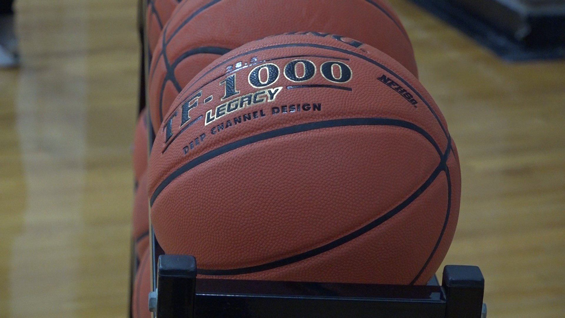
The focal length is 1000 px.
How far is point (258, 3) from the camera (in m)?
0.900
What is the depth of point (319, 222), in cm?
72.0
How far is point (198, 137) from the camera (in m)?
0.760
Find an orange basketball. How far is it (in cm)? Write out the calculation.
Position in the image: (305, 167)
Endpoints: (152, 155), (459, 180)
Span in pixels = sqrt((459 - 152)**2 + (180 - 155)**2) = 308 px
Physical span ~ 23.0 cm
Distance = focal length * physical span / span in pixels = 1000 * 23.0 / 308 = 74.7 cm
